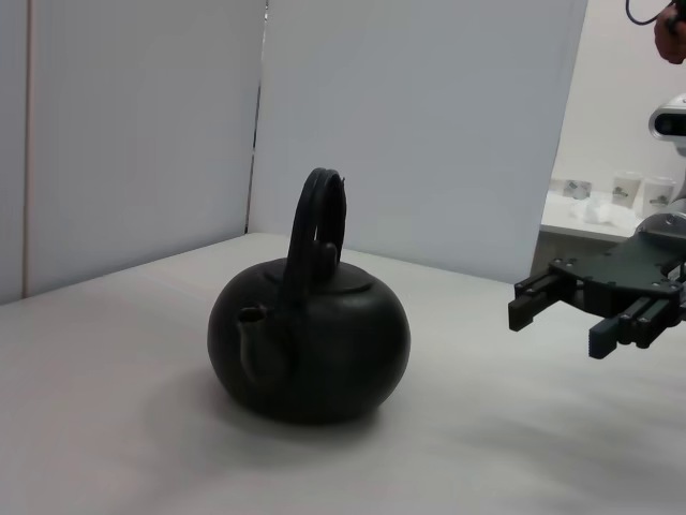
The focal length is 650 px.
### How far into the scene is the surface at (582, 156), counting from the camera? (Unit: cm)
approx. 213.9 centimeters

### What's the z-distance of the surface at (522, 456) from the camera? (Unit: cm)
approx. 40.1 centimeters

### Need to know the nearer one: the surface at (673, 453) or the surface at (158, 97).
the surface at (673, 453)

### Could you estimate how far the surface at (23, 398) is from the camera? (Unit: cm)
approx. 39.7 centimeters

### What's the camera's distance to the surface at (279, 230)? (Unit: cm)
approx. 91.5 centimeters

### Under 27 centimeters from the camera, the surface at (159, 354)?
no

